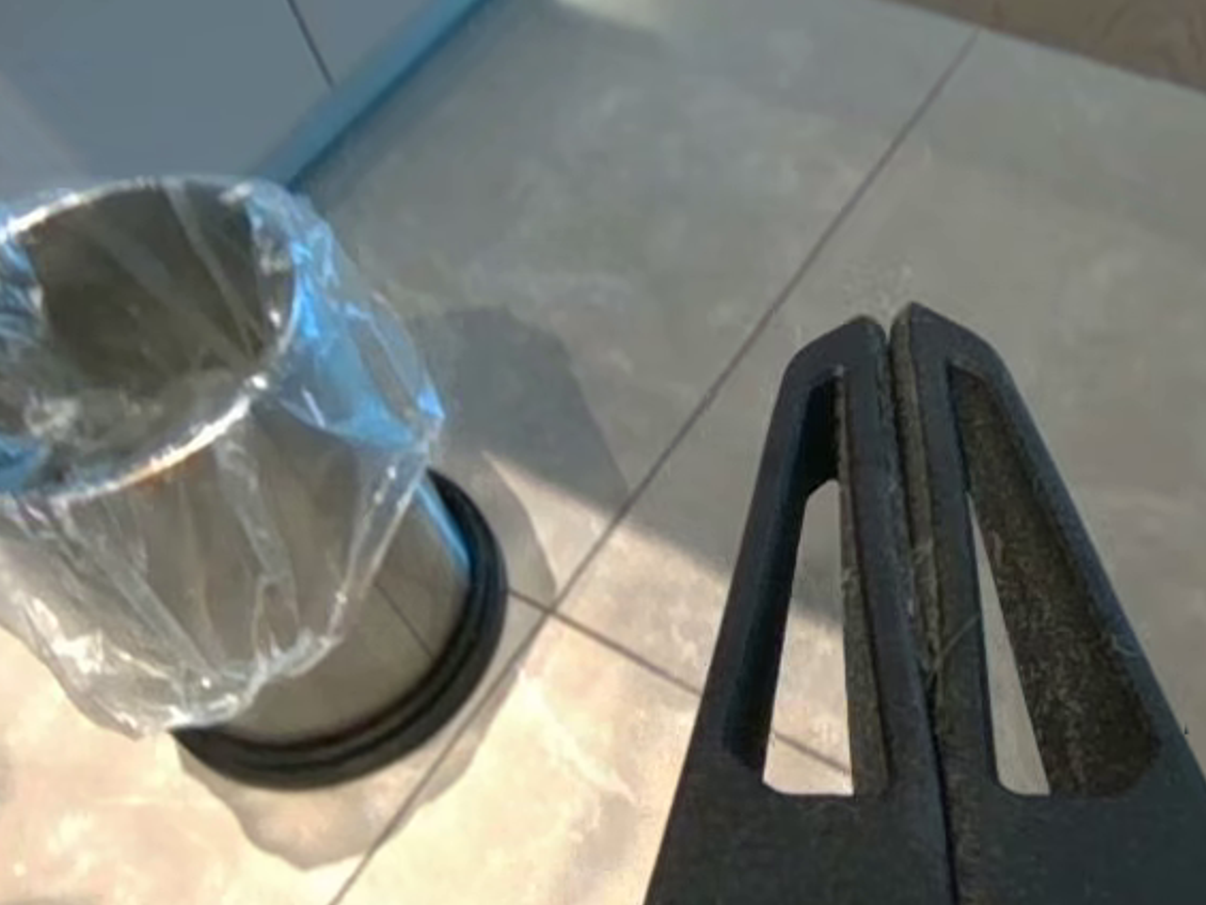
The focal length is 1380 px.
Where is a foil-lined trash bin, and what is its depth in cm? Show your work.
Pixel: (220, 413)
Endpoints: (25, 639), (363, 285)
Span in the image = sqrt((363 - 25)**2 + (639 - 285)**2) = 489 px
True span ~ 21.9 cm
Distance from the camera = focal length * true span / span in the image = 1380 * 21.9 / 489 = 61.8 cm
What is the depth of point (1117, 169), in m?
0.991
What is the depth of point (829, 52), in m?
1.089
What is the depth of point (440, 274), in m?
1.000
